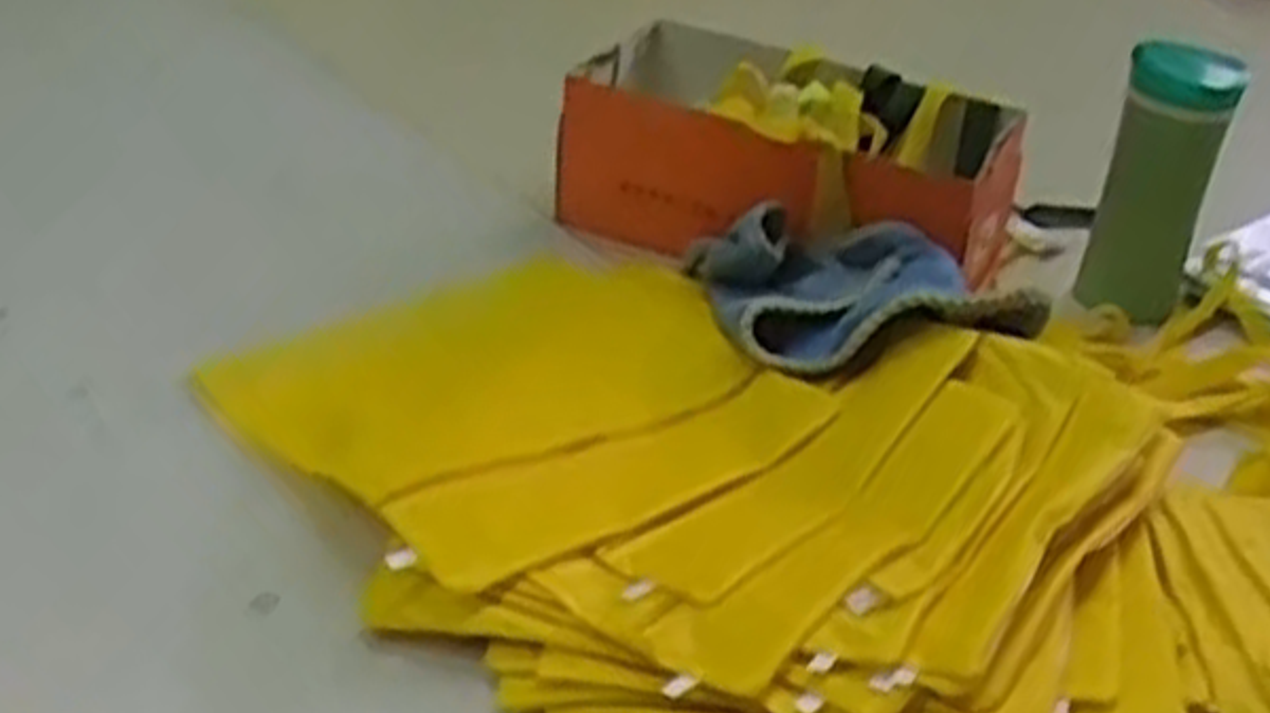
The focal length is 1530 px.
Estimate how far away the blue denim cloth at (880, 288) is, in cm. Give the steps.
Endpoints: (681, 269), (1045, 325)
Physical size ≈ 22.7 cm
Size in the image = √((1045 - 681)² + (325 - 269)²) = 368 px
Distance from the camera = focal length · physical size / size in the image = 1530 · 22.7 / 368 = 94.4 cm
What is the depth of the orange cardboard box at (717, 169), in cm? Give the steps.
Endpoints: (560, 113), (1010, 216)
Physical size ≈ 32.2 cm
Size in the image = √((1010 - 560)² + (216 - 113)²) = 462 px
Distance from the camera = focal length · physical size / size in the image = 1530 · 32.2 / 462 = 106.6 cm
